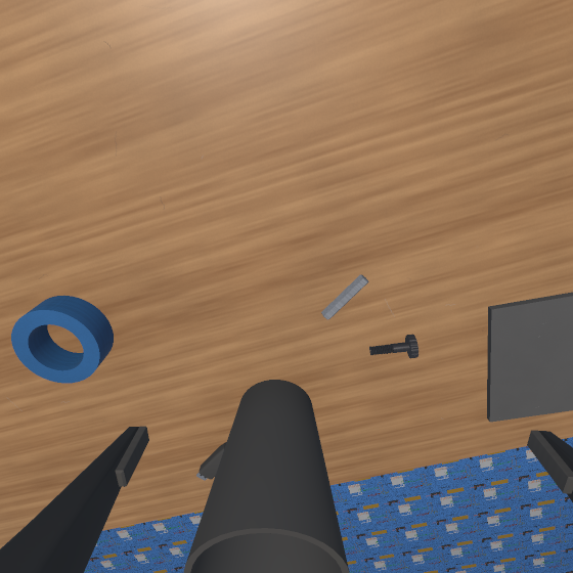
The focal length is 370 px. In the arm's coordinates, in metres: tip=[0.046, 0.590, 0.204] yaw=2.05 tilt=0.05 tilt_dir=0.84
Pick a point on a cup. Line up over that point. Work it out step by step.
Cup: at (270, 492)
Where the gripper would land: (312, 269)
Offset right in the image ≈ -0.023 m
Offset up in the image ≈ -0.069 m
Image right, in the arm's axes = (cos(yaw), sin(yaw)) = (cos(2.05), sin(2.05)) = (-0.461, 0.887)
Image up, in the arm's axes = (-sin(yaw), cos(yaw)) = (-0.887, -0.461)
Move = offset right × image right + offset up × image up = -0.023 × (-0.461, 0.887) + (-0.069) × (-0.887, -0.461) = (0.072, 0.011) m
Target = tip + move = (0.046, 0.590) + (0.072, 0.011) = (0.118, 0.601) m
Length of the move = √(0.072² + 0.011²) = 0.073 m
Lined up before the move (within 0.02 m)? 0.073 ≥ 0.02, so no
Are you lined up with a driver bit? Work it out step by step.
Driver bit: at (345, 297)
Where the gripper would land: (312, 269)
Offset right in the image ≈ 0.019 m
Offset up in the image ≈ -0.016 m
Image right, in the arm's axes = (cos(yaw), sin(yaw)) = (cos(2.05), sin(2.05)) = (-0.461, 0.887)
Image up, in the arm's axes = (-sin(yaw), cos(yaw)) = (-0.887, -0.461)
Move = offset right × image right + offset up × image up = 0.019 × (-0.461, 0.887) + (-0.016) × (-0.887, -0.461) = (0.005, 0.024) m
Target = tip + move = (0.046, 0.590) + (0.005, 0.024) = (0.051, 0.614) m
Length of the move = √(0.005² + 0.024²) = 0.025 m
Lined up (within 0.02 m)? 0.025 ≥ 0.02, so no
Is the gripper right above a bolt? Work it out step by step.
Bolt: at (397, 347)
Where the gripper would land: (312, 269)
Offset right in the image ≈ 0.052 m
Offset up in the image ≈ -0.047 m
Image right, in the arm's axes = (cos(yaw), sin(yaw)) = (cos(2.05), sin(2.05)) = (-0.461, 0.887)
Image up, in the arm's axes = (-sin(yaw), cos(yaw)) = (-0.887, -0.461)
Move = offset right × image right + offset up × image up = 0.052 × (-0.461, 0.887) + (-0.047) × (-0.887, -0.461) = (0.018, 0.068) m
Target = tip + move = (0.046, 0.590) + (0.018, 0.068) = (0.064, 0.658) m
Length of the move = √(0.018² + 0.068²) = 0.070 m
Lined up (within 0.02 m)? 0.070 ≥ 0.02, so no
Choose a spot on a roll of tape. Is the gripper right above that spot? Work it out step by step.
Roll of tape: at (53, 355)
Where the gripper would land: (312, 269)
Offset right in the image ≈ -0.161 m
Offset up in the image ≈ -0.053 m
Image right, in the arm's axes = (cos(yaw), sin(yaw)) = (cos(2.05), sin(2.05)) = (-0.461, 0.887)
Image up, in the arm's axes = (-sin(yaw), cos(yaw)) = (-0.887, -0.461)
Move = offset right × image right + offset up × image up = -0.161 × (-0.461, 0.887) + (-0.053) × (-0.887, -0.461) = (0.121, -0.118) m
Target = tip + move = (0.046, 0.590) + (0.121, -0.118) = (0.167, 0.472) m
Length of the move = √(0.121² + (-0.118)²) = 0.169 m
Lined up (within 0.02 m)? 0.169 ≥ 0.02, so no
